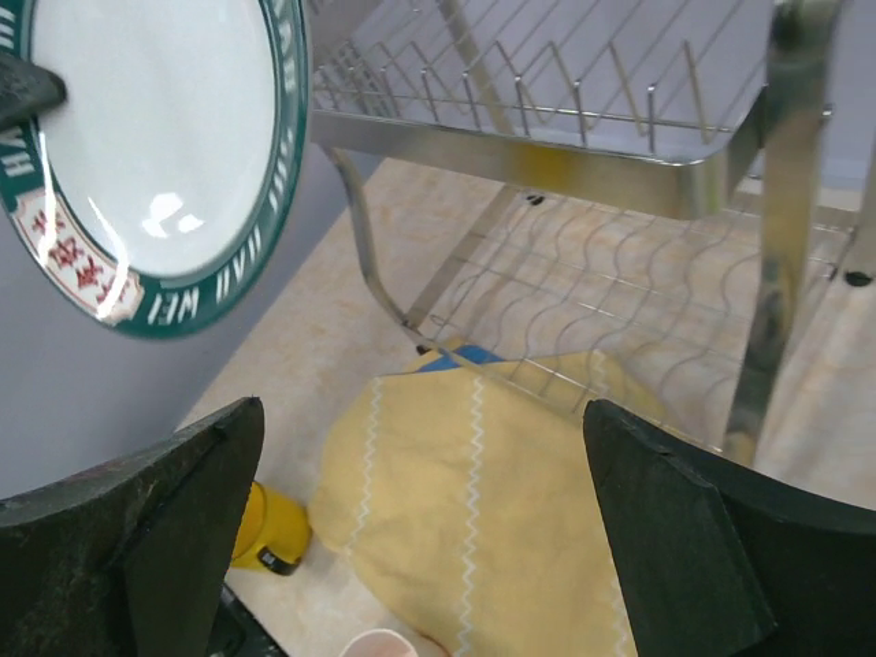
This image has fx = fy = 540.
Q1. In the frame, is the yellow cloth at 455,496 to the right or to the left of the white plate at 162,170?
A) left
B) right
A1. B)

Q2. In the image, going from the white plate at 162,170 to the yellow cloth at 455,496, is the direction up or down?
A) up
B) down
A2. B)

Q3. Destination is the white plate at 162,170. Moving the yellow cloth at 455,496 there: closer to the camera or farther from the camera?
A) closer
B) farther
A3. A)

